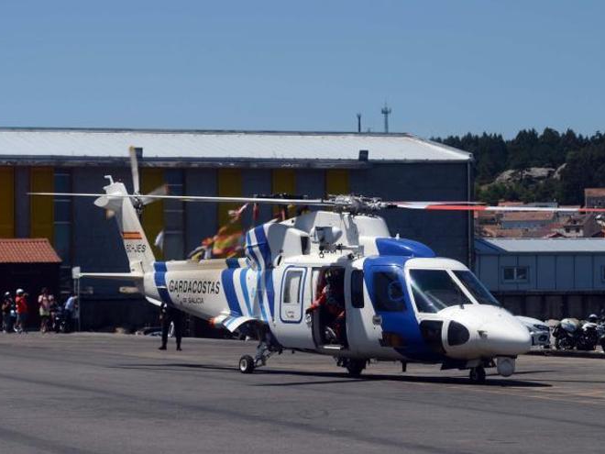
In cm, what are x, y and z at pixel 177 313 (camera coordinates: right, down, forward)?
(-350, 241, 3704)

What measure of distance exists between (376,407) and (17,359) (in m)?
13.9

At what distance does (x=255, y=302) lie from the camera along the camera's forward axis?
1068 inches

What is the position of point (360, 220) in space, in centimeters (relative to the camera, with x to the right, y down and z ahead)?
(114, -13, 2579)

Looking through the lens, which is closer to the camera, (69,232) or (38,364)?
(38,364)

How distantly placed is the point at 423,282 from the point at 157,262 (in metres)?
8.81

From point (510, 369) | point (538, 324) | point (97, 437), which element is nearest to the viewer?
point (97, 437)

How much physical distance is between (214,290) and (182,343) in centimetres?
1442

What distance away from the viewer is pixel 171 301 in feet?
98.0

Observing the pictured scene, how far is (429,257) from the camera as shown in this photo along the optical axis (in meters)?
24.7

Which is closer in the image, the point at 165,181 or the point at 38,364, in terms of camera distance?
the point at 38,364

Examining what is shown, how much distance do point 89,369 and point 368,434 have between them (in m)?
12.5

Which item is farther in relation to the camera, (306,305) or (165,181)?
(165,181)

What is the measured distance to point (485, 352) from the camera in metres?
22.8

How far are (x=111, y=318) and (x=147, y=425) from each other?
46.0 m

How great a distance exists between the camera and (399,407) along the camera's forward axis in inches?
767

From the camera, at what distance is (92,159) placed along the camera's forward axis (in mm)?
62243

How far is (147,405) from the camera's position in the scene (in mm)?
19471

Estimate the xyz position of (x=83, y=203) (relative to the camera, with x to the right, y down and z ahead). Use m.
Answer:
(-10.26, -1.12, 62.32)

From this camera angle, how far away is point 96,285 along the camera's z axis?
62.3 metres

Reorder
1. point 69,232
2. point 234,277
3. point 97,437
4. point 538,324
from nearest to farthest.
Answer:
point 97,437 < point 234,277 < point 538,324 < point 69,232

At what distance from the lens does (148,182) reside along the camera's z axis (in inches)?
2505

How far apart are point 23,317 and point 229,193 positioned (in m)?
17.6
